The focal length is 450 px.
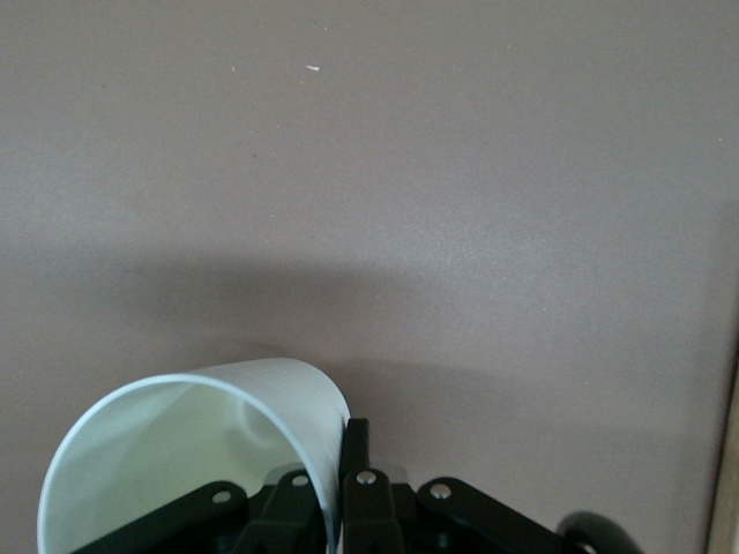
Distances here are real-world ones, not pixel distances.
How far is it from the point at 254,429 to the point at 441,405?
0.088m

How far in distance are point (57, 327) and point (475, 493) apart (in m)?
0.211

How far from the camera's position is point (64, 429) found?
0.216 metres

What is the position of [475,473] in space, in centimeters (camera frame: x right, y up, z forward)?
(4.9, -9.4, 21.4)

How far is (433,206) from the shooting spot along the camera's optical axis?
0.213 m

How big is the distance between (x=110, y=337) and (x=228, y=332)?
0.058 m

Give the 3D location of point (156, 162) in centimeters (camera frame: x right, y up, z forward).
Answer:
(-10.4, 5.7, 21.5)

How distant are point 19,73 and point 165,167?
8.5 cm

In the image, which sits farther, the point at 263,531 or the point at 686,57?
the point at 686,57

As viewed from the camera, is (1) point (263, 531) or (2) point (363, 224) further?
(2) point (363, 224)

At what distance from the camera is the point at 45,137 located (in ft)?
0.707

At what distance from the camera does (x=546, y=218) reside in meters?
0.213

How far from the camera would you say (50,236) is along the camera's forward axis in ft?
0.707

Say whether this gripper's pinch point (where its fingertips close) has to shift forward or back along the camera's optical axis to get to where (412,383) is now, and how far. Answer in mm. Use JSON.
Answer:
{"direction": "forward", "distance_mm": 50}

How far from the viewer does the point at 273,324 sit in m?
0.215

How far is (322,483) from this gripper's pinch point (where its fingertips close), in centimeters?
5.1

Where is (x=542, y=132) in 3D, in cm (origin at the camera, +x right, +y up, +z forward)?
(8.1, 7.0, 21.2)

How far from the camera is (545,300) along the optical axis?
213mm

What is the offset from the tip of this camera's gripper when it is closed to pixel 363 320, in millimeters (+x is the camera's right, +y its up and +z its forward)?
(6, 40, 50)

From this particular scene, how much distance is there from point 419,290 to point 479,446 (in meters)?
0.080

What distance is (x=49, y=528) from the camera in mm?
124

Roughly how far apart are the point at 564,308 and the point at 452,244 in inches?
2.44

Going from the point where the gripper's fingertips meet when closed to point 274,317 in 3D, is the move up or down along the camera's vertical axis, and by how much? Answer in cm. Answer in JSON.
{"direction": "up", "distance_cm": 4.1}

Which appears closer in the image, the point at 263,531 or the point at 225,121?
the point at 263,531

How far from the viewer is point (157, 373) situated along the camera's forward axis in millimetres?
215
